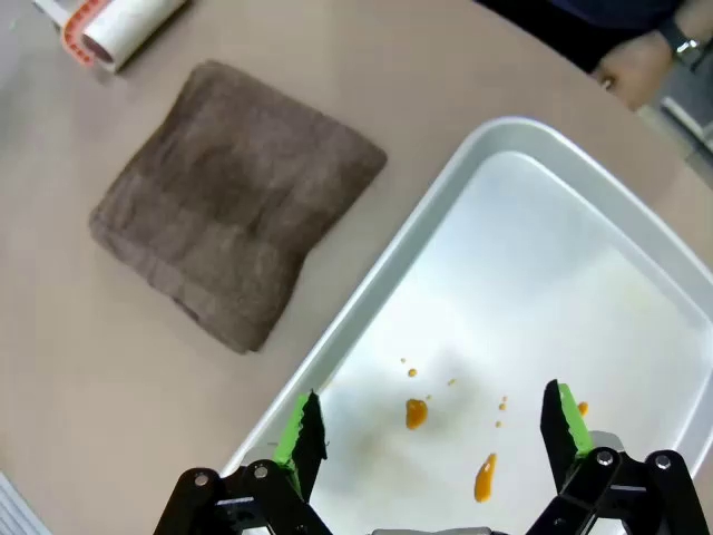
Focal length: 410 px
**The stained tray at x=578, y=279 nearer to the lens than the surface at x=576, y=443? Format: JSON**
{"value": false}

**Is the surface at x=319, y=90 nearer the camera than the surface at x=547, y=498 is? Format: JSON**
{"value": false}

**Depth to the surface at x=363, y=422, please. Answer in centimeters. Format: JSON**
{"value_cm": 23.7}

